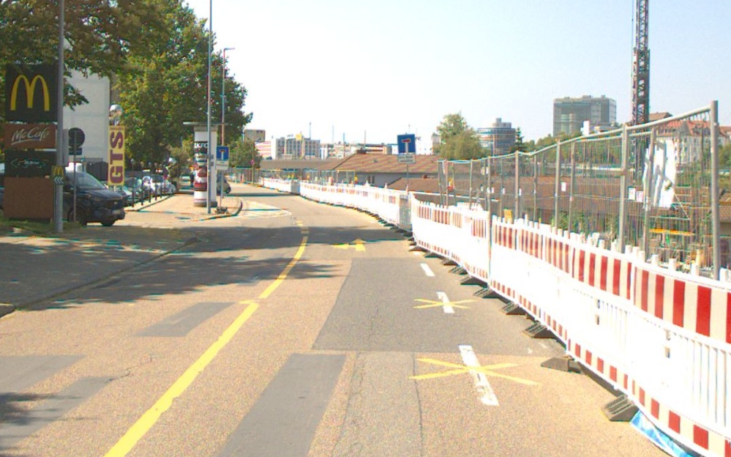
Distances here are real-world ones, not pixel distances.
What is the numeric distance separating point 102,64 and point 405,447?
31601mm

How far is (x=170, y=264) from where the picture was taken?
78.7 feet

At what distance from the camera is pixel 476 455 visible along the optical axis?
6.83 metres

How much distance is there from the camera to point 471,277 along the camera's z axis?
743 inches

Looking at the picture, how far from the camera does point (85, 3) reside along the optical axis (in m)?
36.9

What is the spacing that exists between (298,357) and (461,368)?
143 cm

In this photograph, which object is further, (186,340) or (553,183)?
(553,183)

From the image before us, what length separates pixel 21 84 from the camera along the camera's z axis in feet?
108

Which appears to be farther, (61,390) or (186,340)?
(186,340)

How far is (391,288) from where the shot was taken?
57.7 ft

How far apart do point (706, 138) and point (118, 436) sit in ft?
13.5

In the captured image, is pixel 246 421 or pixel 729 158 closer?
pixel 729 158

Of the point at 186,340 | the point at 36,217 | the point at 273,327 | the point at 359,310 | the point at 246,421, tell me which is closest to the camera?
the point at 246,421

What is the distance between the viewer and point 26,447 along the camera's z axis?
22.7ft

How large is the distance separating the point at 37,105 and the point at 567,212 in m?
22.7

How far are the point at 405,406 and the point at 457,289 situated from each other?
9564 mm

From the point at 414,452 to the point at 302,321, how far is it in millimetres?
6560

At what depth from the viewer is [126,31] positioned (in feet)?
109

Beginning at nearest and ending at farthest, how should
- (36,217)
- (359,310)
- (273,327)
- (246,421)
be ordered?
(246,421)
(273,327)
(359,310)
(36,217)

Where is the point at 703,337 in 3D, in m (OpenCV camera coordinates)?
(1.85, 0.56, 6.63)

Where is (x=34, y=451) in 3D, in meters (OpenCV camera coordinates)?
(-1.91, 1.23, 6.77)

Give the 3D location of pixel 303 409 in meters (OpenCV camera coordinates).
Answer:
(-0.42, 1.16, 8.02)

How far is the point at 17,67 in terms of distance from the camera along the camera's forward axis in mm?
31379
